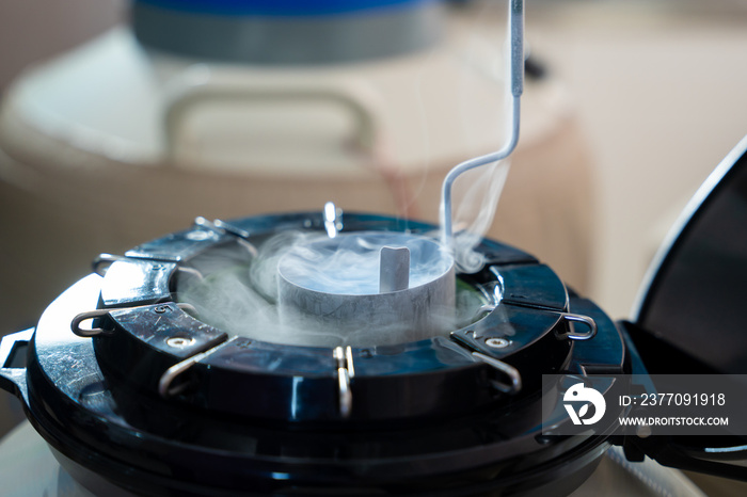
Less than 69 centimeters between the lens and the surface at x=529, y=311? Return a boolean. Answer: True
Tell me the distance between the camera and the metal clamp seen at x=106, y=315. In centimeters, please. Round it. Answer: 50 centimeters
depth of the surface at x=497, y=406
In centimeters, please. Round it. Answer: 47 centimeters
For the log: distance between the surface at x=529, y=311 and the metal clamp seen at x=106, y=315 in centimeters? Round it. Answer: 18 centimeters
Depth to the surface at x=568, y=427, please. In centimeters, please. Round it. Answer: 47 centimeters
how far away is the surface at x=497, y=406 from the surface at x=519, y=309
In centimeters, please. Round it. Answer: 6 centimeters
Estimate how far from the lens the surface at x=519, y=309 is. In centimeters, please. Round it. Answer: 51 centimeters
